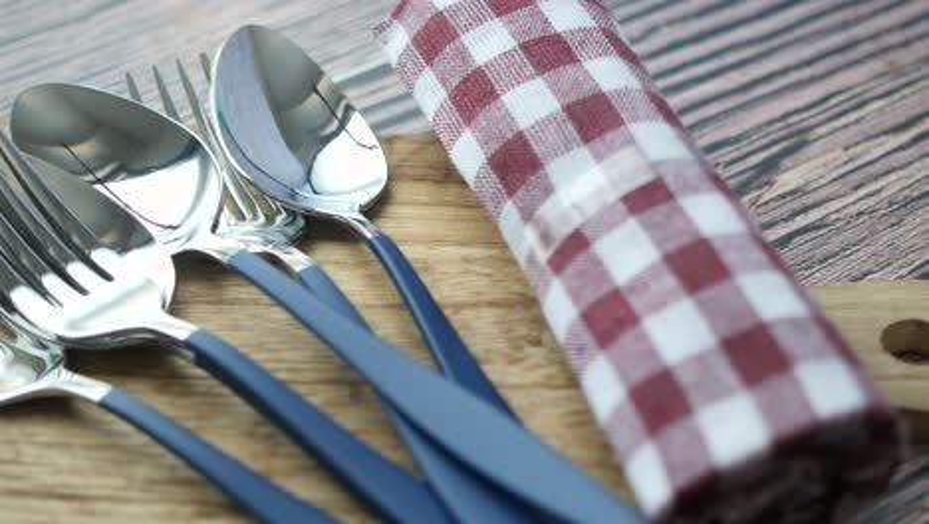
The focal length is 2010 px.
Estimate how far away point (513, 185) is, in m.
0.46
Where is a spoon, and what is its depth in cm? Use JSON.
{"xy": [322, 169], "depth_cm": 49.1}
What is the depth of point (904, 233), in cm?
52.2
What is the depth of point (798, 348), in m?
0.41
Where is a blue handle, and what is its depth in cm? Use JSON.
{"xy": [435, 324], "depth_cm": 45.0}
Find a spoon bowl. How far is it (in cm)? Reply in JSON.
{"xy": [124, 157], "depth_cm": 49.6}
